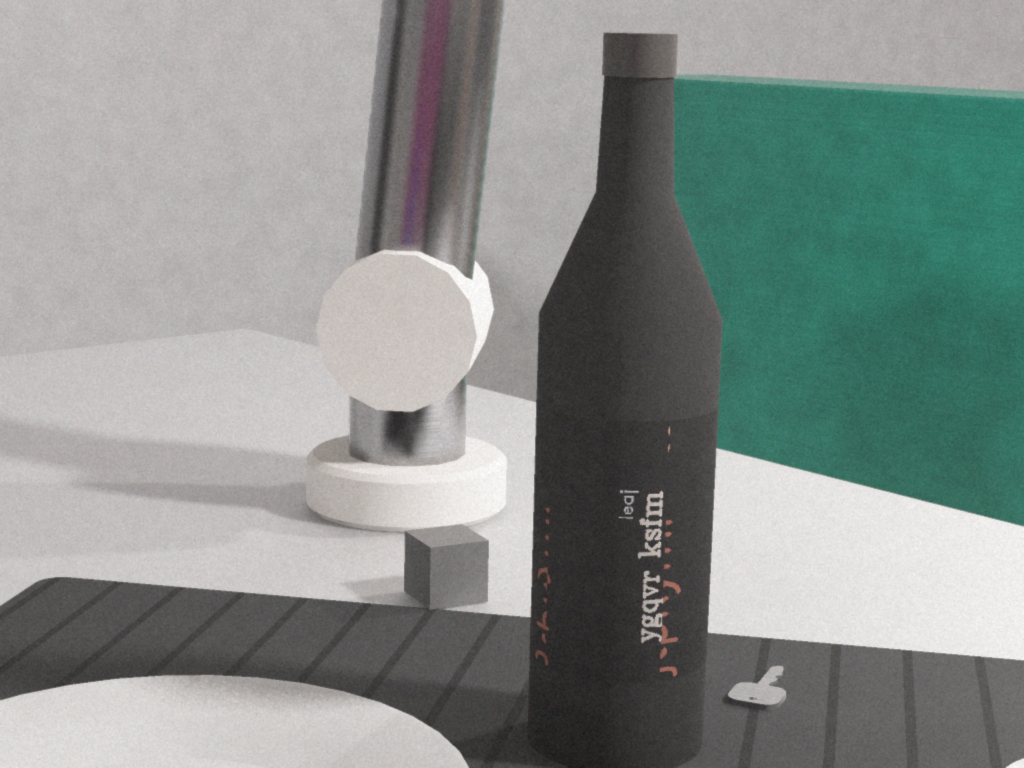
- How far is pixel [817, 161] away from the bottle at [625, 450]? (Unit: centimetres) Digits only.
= 207.3
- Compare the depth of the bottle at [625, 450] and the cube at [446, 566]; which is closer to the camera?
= bottle
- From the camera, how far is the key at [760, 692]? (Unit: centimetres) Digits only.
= 83.5
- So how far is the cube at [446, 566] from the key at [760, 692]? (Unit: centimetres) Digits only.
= 19.3
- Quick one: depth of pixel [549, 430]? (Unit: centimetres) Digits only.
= 73.8
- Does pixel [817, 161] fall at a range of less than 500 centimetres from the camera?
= yes
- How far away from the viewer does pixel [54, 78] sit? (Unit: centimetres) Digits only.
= 407.3
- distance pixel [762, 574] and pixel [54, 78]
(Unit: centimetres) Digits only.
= 336.2
